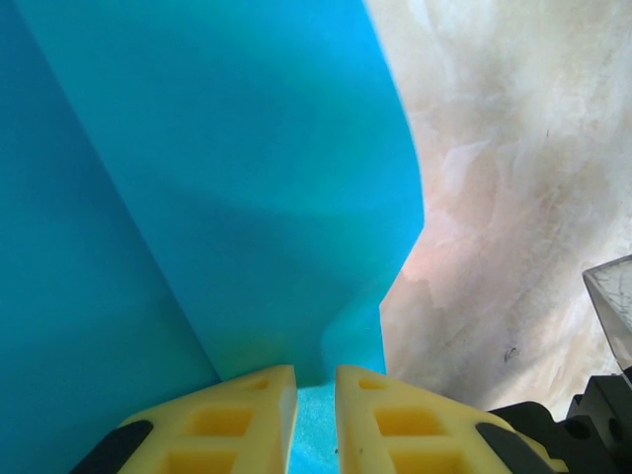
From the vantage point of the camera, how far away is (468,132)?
0.11 meters

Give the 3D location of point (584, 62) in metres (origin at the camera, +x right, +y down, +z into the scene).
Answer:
(0.097, -0.063, 0.136)

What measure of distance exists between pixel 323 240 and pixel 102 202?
1.86 inches

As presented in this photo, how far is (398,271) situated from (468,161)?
0.04 meters

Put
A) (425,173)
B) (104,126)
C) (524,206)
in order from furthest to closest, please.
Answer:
1. (524,206)
2. (425,173)
3. (104,126)

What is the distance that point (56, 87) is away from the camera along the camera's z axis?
58 millimetres

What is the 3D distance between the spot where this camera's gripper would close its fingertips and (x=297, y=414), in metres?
0.01

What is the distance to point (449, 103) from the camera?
10.0 centimetres

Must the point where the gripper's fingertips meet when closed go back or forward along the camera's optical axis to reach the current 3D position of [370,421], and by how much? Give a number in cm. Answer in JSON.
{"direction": "back", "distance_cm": 2.9}

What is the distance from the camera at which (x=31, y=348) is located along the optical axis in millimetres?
63

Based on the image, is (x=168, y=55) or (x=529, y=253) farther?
(x=529, y=253)

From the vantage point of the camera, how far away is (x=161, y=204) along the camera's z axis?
0.07 meters

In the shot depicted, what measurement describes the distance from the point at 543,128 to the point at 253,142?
10.9 centimetres

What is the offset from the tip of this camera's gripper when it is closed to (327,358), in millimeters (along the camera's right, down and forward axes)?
(4, -4, 5)

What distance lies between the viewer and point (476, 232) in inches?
4.90

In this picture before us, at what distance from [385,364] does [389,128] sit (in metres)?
0.07

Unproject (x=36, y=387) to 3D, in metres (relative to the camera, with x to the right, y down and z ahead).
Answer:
(-0.046, 0.025, 0.065)

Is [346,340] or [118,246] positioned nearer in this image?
[118,246]

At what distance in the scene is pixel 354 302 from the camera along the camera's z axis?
0.10m

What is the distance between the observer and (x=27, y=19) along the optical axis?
0.05 meters

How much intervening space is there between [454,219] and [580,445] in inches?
2.79

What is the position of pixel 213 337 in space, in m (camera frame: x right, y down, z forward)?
(-0.020, 0.020, 0.081)

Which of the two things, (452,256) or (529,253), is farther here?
(529,253)

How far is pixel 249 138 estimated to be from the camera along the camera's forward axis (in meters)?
0.07

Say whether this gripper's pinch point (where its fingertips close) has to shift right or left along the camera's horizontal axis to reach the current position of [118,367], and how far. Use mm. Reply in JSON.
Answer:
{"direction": "left", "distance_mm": 36}

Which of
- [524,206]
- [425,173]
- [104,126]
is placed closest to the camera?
[104,126]

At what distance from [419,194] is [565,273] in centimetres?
12.2
